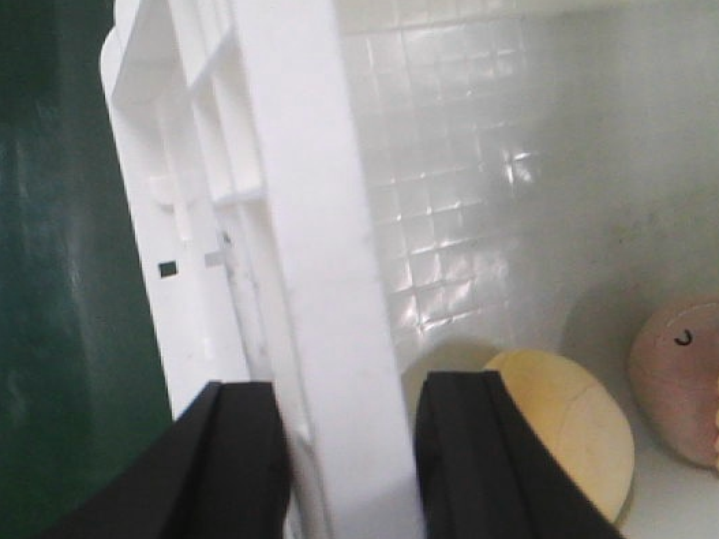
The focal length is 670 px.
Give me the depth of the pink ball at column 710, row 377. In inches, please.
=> The camera is 13 in from the pink ball at column 710, row 377.
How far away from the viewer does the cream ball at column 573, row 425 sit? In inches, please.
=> The depth is 12 in.
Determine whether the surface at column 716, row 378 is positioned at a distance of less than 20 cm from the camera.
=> no
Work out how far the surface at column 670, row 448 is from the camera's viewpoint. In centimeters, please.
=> 35 cm or so.
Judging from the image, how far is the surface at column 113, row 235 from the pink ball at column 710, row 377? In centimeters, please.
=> Approximately 31 cm.
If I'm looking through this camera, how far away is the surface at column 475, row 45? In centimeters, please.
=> Looks like 35 cm.
